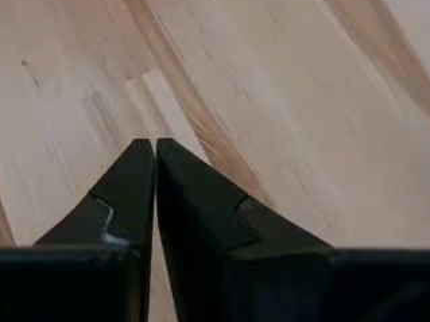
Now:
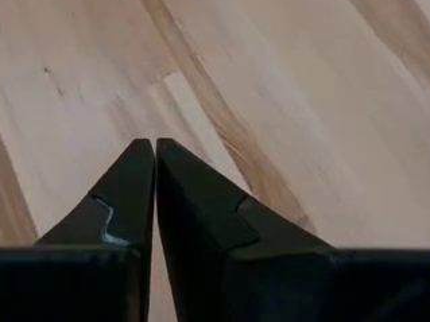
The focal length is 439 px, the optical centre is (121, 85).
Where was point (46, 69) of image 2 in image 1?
[24, 62]
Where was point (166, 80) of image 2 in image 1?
[145, 76]
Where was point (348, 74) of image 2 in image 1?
[323, 76]
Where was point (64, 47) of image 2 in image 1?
[42, 41]
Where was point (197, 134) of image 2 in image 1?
[173, 130]
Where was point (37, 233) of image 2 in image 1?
[9, 228]
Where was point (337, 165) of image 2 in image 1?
[310, 164]
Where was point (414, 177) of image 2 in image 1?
[383, 178]
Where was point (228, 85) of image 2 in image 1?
[206, 83]
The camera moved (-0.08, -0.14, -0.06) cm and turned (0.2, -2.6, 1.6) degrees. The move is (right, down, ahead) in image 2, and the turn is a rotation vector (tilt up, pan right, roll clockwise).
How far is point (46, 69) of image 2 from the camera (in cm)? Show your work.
Match in image 1: (24, 62)
Lens distortion: small
Corrected for the turn = (24, 62) rotated by (-0.2, 2.6, -1.6) degrees = (44, 66)
Parallax in y = 66 - 69 = -3 px, too small to triangulate
Depth by eye ≈ 21.2 cm
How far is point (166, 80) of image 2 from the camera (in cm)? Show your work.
Match in image 1: (145, 76)
Lens distortion: small
Corrected for the turn = (145, 76) rotated by (-0.2, 2.6, -1.6) degrees = (165, 77)
Parallax in y = 77 - 80 = -3 px, too small to triangulate
Depth by eye ≈ 20.7 cm
